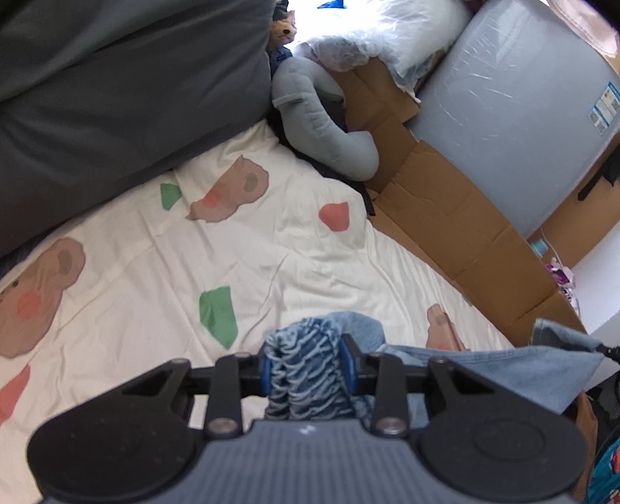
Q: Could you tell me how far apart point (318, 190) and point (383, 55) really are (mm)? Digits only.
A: 363
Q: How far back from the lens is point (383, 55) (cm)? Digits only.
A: 46.8
